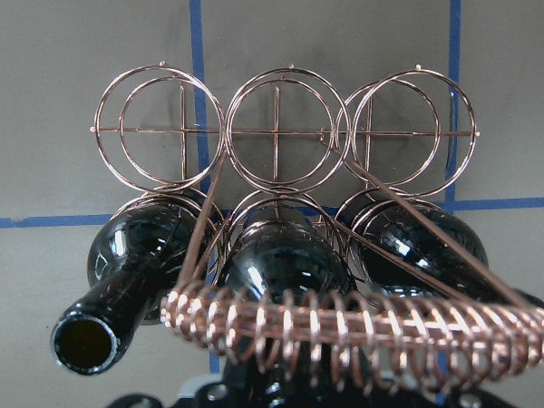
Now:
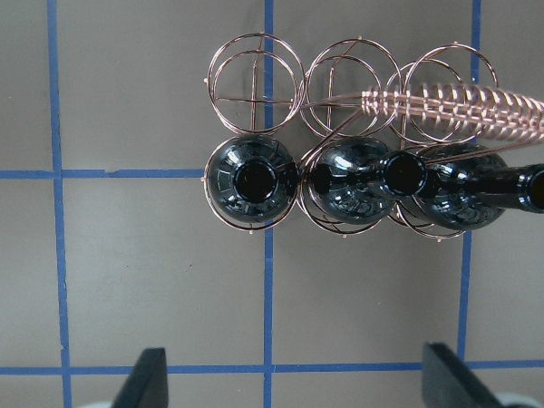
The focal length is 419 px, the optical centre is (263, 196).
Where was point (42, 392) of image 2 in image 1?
out of view
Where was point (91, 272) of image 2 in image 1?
[6, 334]
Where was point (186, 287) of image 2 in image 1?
hidden
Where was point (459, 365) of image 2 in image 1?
on the gripper
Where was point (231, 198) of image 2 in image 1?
hidden
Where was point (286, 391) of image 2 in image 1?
out of view
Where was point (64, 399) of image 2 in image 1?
out of view
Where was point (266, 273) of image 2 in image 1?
hidden
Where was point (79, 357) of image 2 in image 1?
out of view
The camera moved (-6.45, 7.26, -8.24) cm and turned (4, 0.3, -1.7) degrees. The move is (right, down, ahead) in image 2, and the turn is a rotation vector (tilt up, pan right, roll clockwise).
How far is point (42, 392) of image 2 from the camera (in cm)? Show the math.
In image 1: out of view, so can't triangulate
Estimated depth ≈ 50.8 cm
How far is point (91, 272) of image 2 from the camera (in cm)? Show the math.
In image 1: (6, 334)
Lens distortion: small
With the camera's turn undone = (6, 334) rotated by (-4, -0.3, 1.7) degrees = (-8, 360)
Shift in x = -8 − 91 = -99 px
Pixels from centre = -8 − 263 = -271 px
Depth = (focal length × move right − pixels from centre × move ahead) ÷ shift = (419 × (-6.45) − (-271) × (-8.24)) ÷ (-99) = (-2702.55 − 2233.04) ÷ (-99) = -4935.59 ÷ (-99) = 49.9 cm
